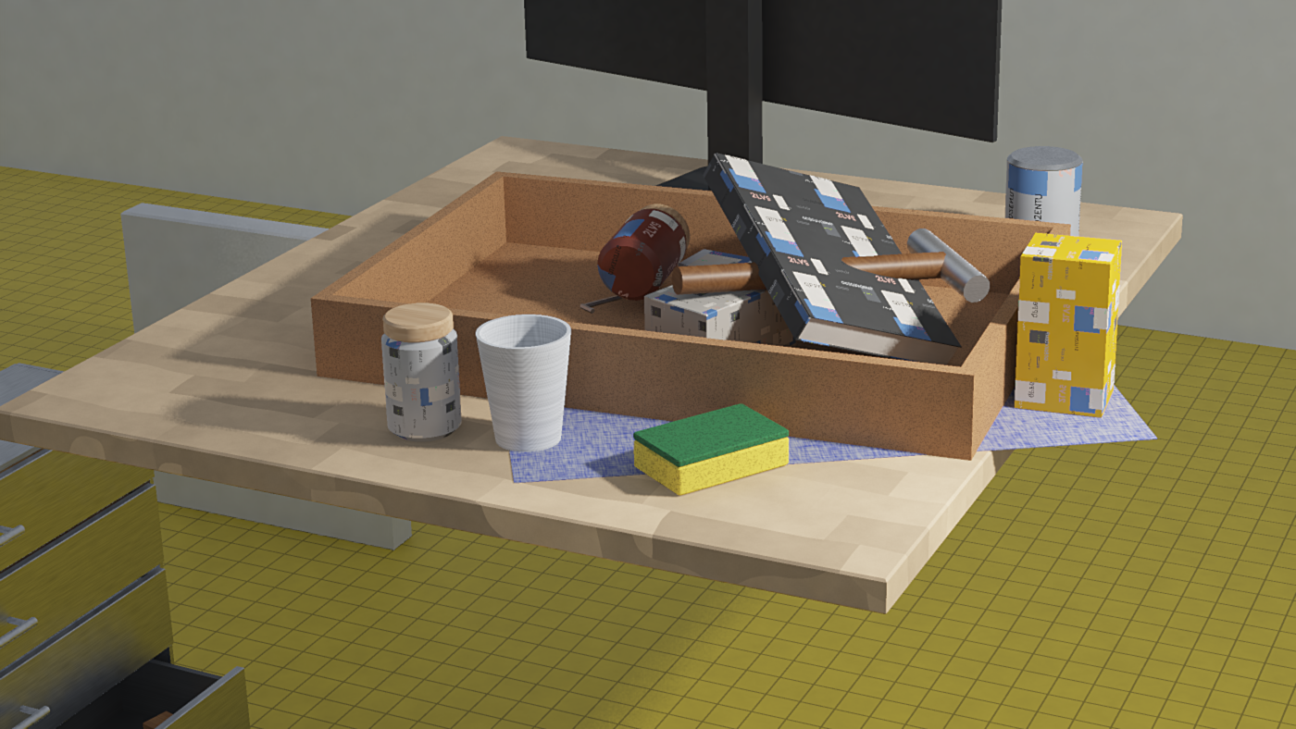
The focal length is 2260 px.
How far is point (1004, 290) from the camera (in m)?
2.187
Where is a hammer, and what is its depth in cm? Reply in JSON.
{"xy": [900, 266], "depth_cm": 204.5}
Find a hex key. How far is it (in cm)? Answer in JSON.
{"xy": [598, 302], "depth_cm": 218.2}
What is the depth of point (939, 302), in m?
2.169
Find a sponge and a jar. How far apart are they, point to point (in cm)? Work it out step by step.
Sponge: pixel (711, 449), depth: about 179.1 cm
Jar: pixel (643, 252), depth: about 212.0 cm
Difference in the image plane: about 18.1 cm
Depth difference = 212.0 - 179.1 = 32.9 cm
Total distance = sqrt(difference in the image plane^2 + depth difference^2) = sqrt(18.1^2 + 32.9^2) = 37.6 cm
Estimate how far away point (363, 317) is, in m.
1.998
